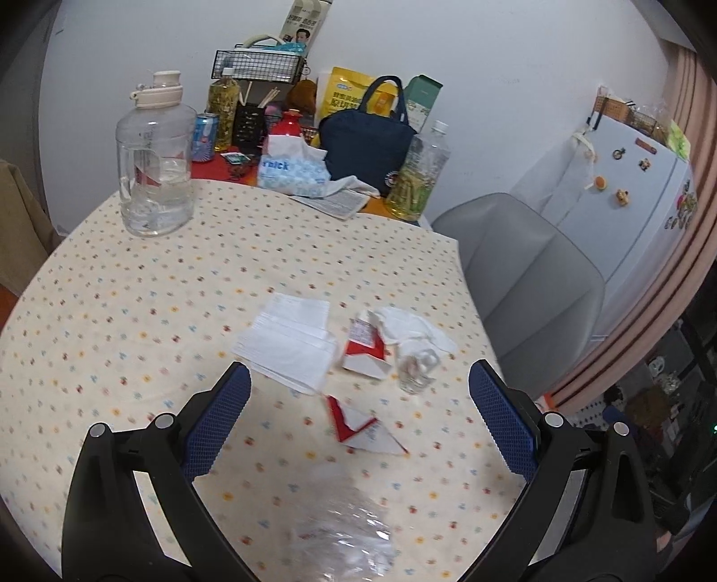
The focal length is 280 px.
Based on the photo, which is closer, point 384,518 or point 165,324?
point 384,518

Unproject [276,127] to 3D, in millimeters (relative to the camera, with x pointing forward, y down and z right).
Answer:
(516, -351, -180)

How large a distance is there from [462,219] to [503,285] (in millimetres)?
189

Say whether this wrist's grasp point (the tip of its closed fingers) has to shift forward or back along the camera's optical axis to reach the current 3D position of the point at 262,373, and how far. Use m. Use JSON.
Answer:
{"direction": "forward", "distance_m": 0.106}

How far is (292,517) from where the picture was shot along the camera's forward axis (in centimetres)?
15.0

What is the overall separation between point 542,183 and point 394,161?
82.9cm

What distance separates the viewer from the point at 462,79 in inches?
27.83

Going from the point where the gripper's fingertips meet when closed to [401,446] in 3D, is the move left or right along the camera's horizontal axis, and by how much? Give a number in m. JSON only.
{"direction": "right", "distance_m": 0.040}

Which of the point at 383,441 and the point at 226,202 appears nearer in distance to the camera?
the point at 383,441

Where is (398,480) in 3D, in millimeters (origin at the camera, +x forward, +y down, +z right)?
(199, 171, 36)

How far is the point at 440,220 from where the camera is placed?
632mm

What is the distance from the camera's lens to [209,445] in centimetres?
7.0

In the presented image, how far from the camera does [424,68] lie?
26.92 inches

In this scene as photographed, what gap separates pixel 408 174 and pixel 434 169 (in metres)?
0.06

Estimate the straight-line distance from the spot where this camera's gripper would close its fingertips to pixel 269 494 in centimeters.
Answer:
14.6

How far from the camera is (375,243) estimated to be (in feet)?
1.55

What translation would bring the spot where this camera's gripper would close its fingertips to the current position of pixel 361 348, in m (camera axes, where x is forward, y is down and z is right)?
(0.168, 0.033, 0.004)

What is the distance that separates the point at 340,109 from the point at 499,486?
83.1cm

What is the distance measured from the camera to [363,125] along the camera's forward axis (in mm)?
534

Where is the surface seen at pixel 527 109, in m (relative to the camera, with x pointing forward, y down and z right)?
(0.758, -0.693, 0.662)

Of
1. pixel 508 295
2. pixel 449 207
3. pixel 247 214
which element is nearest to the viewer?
pixel 247 214

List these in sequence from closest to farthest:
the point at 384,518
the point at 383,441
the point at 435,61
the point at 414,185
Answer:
the point at 384,518 → the point at 383,441 → the point at 414,185 → the point at 435,61

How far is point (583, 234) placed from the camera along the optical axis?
0.82 m

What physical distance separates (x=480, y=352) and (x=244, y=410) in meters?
0.31

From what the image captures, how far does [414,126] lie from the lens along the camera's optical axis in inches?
30.10

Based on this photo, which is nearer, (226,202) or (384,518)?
(384,518)

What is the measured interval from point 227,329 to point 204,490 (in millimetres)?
162
